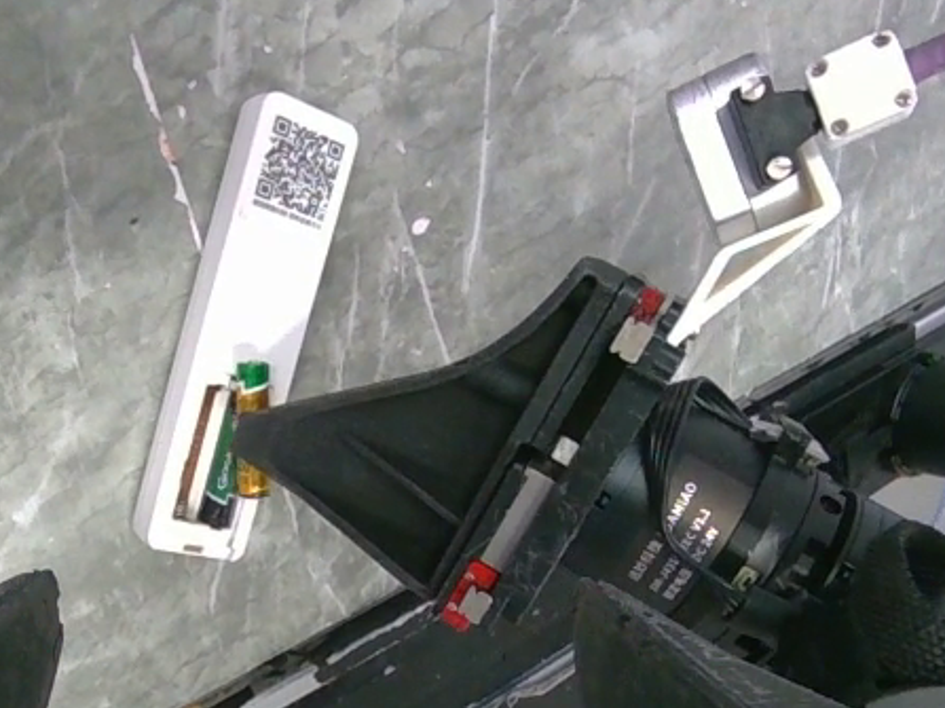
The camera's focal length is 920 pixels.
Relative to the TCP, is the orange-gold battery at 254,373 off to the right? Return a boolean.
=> False
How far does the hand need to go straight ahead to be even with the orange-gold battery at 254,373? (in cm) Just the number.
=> 13.5
